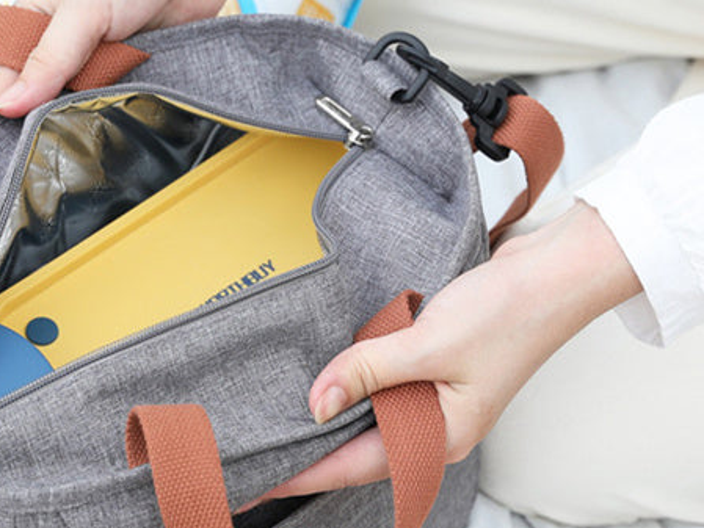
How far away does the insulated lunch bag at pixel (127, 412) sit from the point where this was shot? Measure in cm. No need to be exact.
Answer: ~75 centimetres.
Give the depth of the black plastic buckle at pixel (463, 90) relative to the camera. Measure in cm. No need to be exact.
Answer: ~82 centimetres.
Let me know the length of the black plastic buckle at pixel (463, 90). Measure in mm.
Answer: ~65 millimetres.
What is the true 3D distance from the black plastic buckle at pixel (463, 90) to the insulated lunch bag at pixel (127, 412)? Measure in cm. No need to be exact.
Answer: ~19 centimetres.
